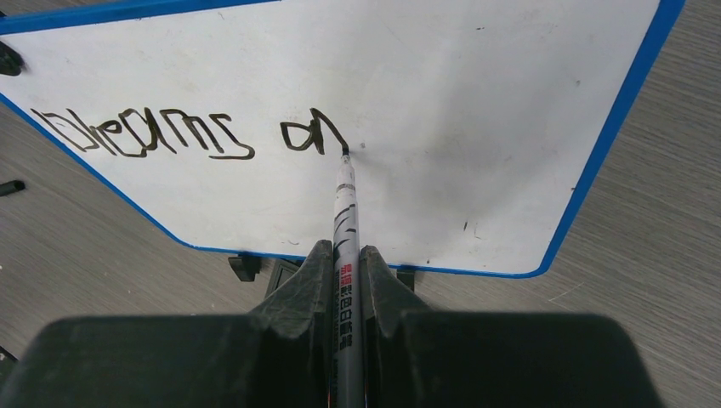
Q1. hey which is further back, the slim marker at (344, 204) or the surface at (134, 240)
A1. The surface at (134, 240)

Q2. Report the point-to-point distance between the surface at (571, 244) and the slim marker at (344, 204).
A2. Approx. 20.9 centimeters

Q3. depth of the surface at (232, 145)
A3. Approx. 19.1 centimeters

Q4. quick check: the surface at (590, 294) or the surface at (319, 76) closer to cam?
A4. The surface at (319, 76)

Q5. Could you estimate how much farther the surface at (561, 260) is from the camera than the surface at (231, 186)?
A5. Approx. 4.8 centimeters

Q6. Guess how far the surface at (571, 244) is from the lens.
A6. Approx. 27.2 centimeters

Q7. Please compute the straight-line distance between the surface at (232, 145) and the surface at (319, 76).
A7. Approx. 7.4 centimeters

